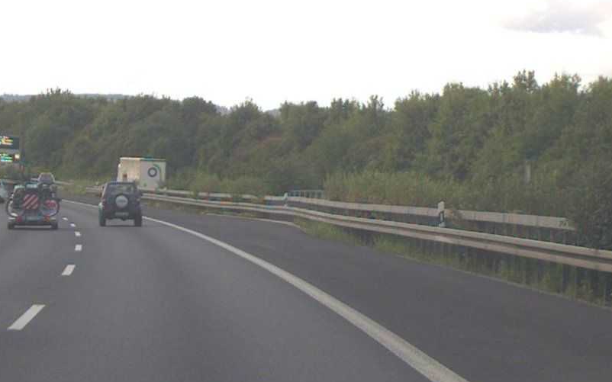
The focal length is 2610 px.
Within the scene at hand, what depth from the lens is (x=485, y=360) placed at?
2386 centimetres

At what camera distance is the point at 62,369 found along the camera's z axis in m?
22.1

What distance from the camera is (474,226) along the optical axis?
59855mm

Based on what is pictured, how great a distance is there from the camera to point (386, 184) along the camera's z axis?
253ft

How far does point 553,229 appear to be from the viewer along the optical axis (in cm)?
4793

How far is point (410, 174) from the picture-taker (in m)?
78.5

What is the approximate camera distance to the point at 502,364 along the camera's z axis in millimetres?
23025

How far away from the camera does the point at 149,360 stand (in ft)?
76.5
